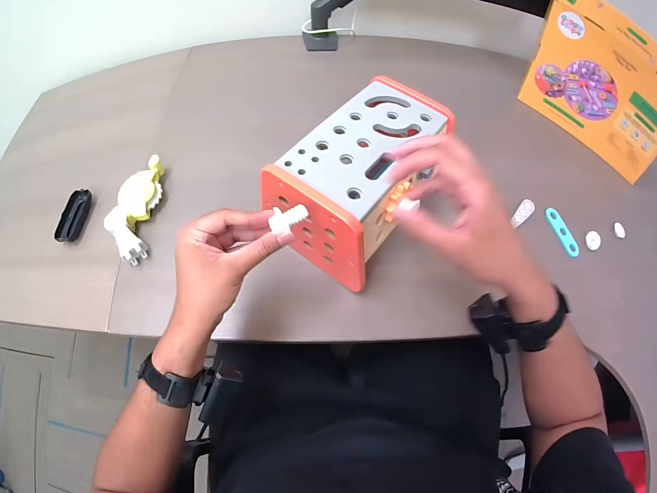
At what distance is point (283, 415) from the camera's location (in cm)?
42.4

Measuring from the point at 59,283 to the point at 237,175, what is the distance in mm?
386

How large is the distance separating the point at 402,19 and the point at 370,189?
2.572 feet

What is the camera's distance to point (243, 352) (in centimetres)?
48.8

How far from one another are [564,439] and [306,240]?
410mm

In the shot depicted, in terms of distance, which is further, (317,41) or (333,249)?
(317,41)

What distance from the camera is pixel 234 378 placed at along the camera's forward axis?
12.98 inches

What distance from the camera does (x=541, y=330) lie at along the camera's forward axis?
27.2 centimetres

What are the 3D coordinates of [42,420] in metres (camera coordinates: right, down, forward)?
(-1.166, 0.724, 0.915)

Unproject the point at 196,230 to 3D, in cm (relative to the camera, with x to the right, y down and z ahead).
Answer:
(-12.3, -1.6, 30.5)

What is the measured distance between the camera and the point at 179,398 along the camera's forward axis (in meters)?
0.290

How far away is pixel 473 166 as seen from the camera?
0.842ft

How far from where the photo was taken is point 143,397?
0.929ft

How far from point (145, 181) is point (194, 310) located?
33.9 centimetres

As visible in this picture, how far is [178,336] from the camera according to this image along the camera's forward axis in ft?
0.955

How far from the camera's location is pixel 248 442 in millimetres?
403

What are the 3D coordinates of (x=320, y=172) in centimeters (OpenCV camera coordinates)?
(-0.8, -8.3, 38.0)

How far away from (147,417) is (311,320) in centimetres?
25.0

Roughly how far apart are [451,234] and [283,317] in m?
0.278
